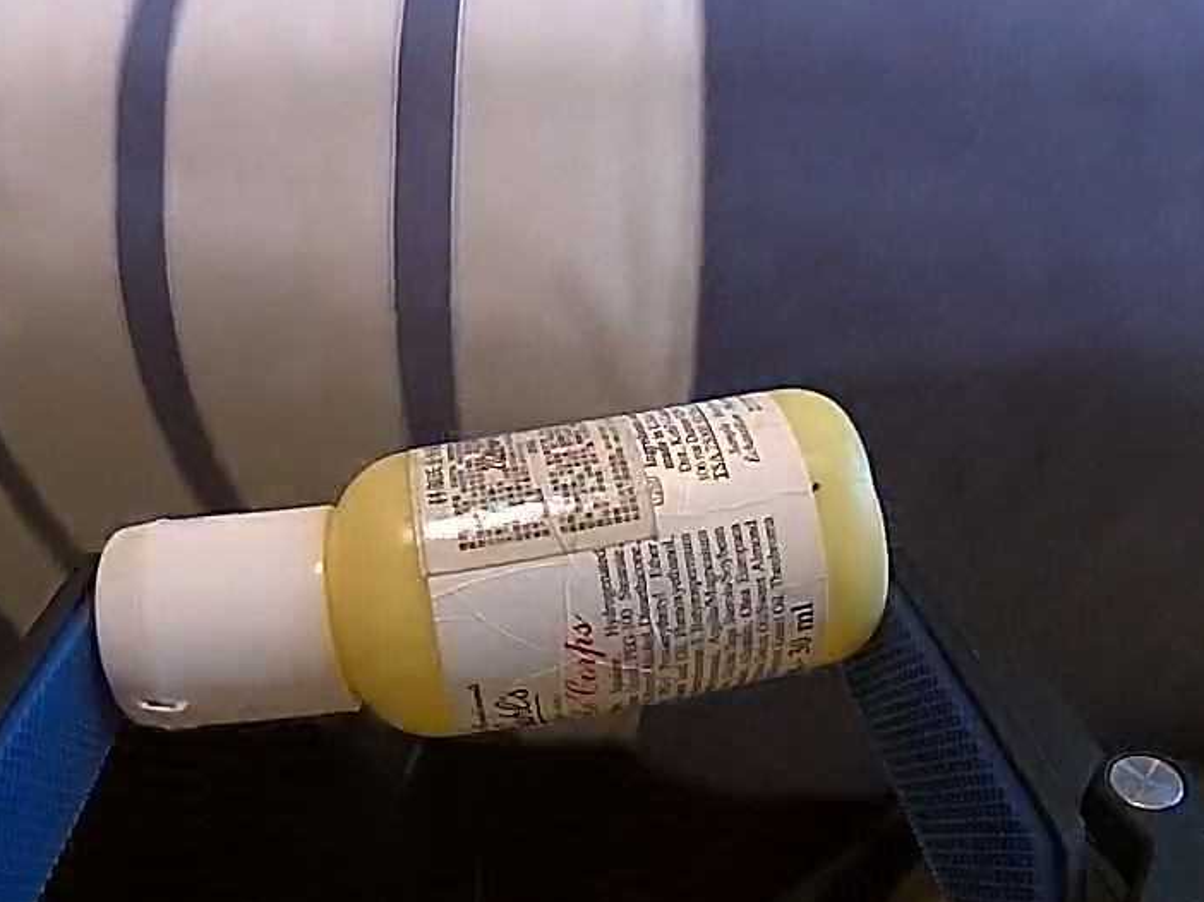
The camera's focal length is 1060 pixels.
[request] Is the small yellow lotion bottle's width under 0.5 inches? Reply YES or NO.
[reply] NO.
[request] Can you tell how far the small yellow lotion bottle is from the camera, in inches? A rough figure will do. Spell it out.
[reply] Four inches.
